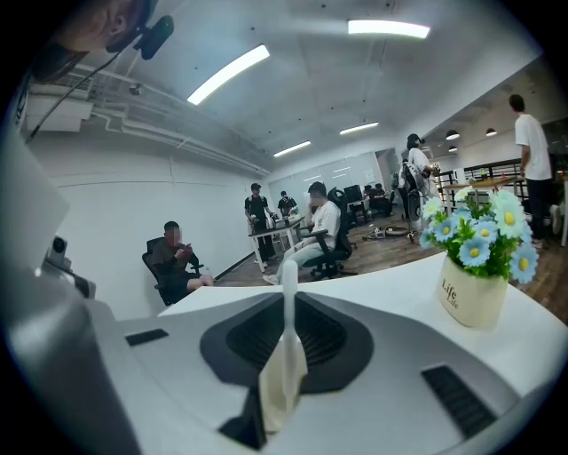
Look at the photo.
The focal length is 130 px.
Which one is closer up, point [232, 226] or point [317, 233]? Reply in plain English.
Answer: Point [317, 233] is closest.
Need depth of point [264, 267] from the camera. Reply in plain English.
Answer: I'd estimate 2.67 m.
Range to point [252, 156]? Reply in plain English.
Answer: 4.61 m or so.
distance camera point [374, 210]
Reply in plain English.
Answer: Roughly 4.10 m.
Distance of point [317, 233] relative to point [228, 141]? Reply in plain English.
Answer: Somewhere around 4.09 m.
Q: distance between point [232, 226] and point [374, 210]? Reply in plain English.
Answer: Around 4.45 m, point to point.
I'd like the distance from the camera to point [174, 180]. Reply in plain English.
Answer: It's roughly 2.06 m from the lens.
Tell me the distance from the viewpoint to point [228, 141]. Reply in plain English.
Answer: Roughly 3.47 m.
